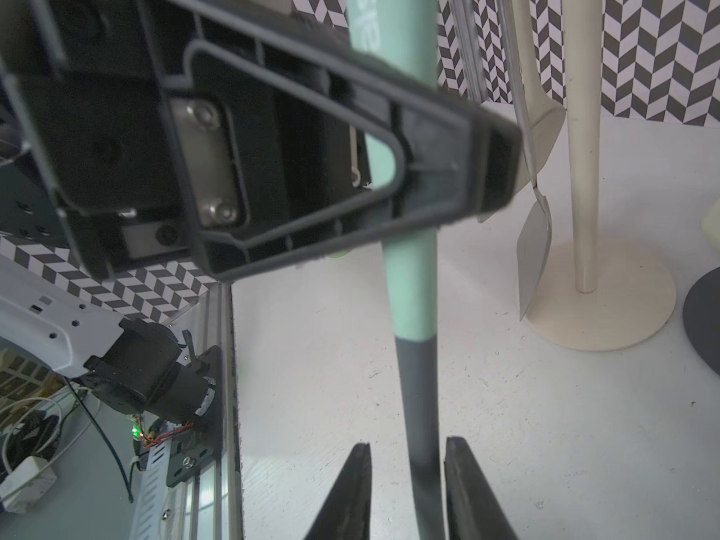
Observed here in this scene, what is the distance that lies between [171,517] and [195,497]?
32 millimetres

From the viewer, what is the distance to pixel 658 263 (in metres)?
0.277

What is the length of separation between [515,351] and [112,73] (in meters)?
0.318

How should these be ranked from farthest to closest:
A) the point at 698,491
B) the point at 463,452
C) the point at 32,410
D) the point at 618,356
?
the point at 32,410
the point at 618,356
the point at 698,491
the point at 463,452

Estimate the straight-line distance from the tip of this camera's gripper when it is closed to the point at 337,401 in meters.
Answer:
0.268

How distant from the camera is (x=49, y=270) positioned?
1.914ft

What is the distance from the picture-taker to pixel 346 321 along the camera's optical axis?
42.1 cm

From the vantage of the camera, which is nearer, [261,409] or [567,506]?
[567,506]

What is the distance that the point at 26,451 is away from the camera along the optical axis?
0.585 m

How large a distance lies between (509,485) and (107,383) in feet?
1.413

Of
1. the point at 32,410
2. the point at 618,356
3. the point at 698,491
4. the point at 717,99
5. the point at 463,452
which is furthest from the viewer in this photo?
the point at 32,410

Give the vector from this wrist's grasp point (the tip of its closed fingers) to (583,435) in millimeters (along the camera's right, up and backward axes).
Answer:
(162, -66, -126)

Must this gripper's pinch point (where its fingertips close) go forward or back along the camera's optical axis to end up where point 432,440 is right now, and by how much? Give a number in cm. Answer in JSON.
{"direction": "back", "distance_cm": 2.3}

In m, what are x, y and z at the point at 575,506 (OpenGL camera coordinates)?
(0.151, -0.154, -0.195)

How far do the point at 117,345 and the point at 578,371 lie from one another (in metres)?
0.492

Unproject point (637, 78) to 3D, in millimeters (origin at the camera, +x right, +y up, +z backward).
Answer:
(378, 244, -390)

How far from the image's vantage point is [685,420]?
0.197 metres

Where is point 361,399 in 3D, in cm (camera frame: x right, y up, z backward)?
(0.3, -13.4, -32.9)

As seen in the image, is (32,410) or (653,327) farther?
(32,410)

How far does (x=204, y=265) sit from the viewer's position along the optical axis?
0.316 feet

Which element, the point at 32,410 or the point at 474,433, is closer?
the point at 474,433

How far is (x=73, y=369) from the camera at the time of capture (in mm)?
344

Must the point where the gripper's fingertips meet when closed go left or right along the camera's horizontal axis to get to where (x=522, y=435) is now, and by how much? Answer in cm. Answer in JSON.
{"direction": "right", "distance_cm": 12.3}

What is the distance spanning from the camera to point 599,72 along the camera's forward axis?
0.558ft

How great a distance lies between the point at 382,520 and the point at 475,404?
12.1 centimetres

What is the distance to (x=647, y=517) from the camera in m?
0.176

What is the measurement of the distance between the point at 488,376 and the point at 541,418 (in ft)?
0.174
